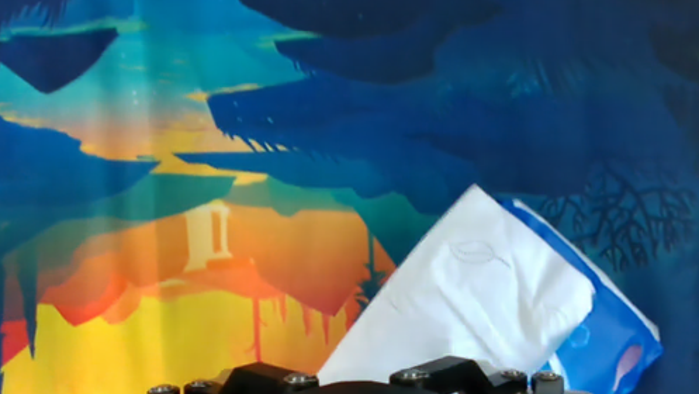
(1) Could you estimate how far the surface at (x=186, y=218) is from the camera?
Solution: ~305 mm.
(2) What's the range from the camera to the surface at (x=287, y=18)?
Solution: ~304 mm.
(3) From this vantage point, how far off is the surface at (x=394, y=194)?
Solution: ~309 mm.
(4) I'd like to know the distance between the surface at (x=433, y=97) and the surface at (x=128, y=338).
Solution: ~187 mm.
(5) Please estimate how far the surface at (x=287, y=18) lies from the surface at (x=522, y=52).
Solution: ~114 mm.
